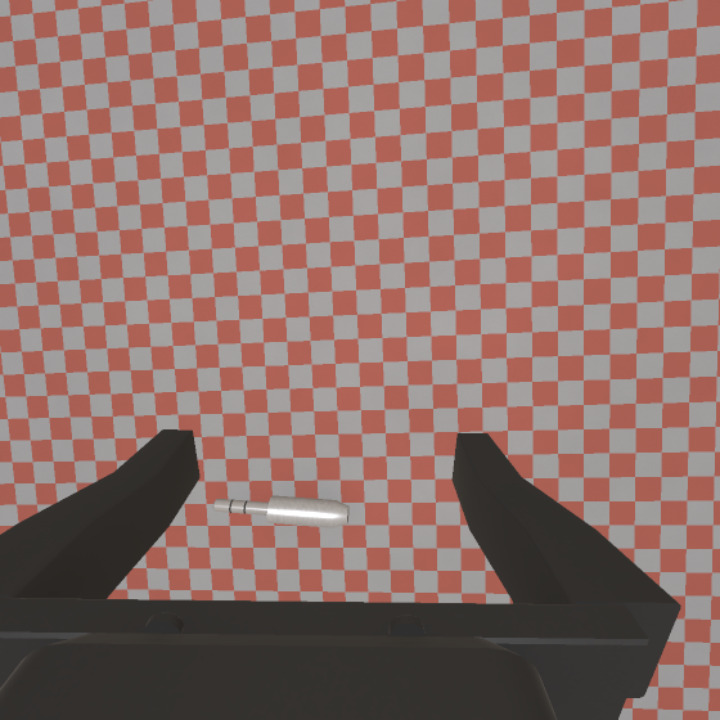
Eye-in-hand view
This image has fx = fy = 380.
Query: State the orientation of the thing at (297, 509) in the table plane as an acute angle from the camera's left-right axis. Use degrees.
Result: 2°.
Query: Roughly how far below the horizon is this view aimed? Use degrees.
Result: 84°.
